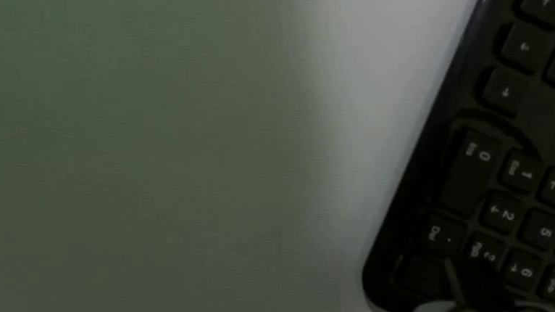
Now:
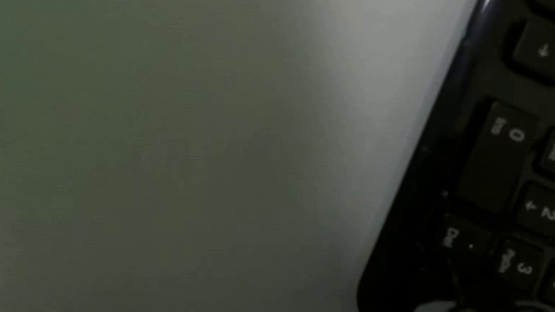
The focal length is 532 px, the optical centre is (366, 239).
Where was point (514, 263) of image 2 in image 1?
[481, 253]
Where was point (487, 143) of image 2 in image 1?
[462, 162]
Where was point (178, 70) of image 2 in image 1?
[224, 103]
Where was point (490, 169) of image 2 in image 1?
[464, 182]
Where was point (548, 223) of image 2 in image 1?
[507, 222]
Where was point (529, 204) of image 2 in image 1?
[493, 208]
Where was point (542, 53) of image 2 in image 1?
[504, 94]
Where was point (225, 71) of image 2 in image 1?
[261, 104]
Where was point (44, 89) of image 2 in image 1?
[121, 119]
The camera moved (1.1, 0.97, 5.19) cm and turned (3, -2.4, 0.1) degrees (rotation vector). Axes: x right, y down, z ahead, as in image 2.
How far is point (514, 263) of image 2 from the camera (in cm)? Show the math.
Same point in image 1: (481, 253)
Lens distortion: small
With the camera's turn undone = (481, 253) rotated by (-3, 2.4, -0.1) degrees = (505, 281)
Shift in y = 281 - 263 = 18 px
Pixels from centre = 281 - 239 = 42 px
Depth = (focal length * move down - pixels from centre * move ahead) / shift = (532 * 0.97 - 42 * 5.19) / 18 = (516.04 - 217.98) / 18 = 298.06 / 18 = 16.6 cm
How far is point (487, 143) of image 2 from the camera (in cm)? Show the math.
Same point in image 1: (462, 162)
Lens distortion: small
With the camera's turn undone = (462, 162) rotated by (-3, 2.4, -0.1) degrees = (484, 190)
Shift in y = 190 - 143 = 47 px
Pixels from centre = 190 - 239 = -49 px
Depth = (focal length * move down - pixels from centre * move ahead) / shift = (532 * 0.97 - (-49) * 5.19) / 47 = (516.04 - (-254.31)) / 47 = 770.35 / 47 = 16.4 cm
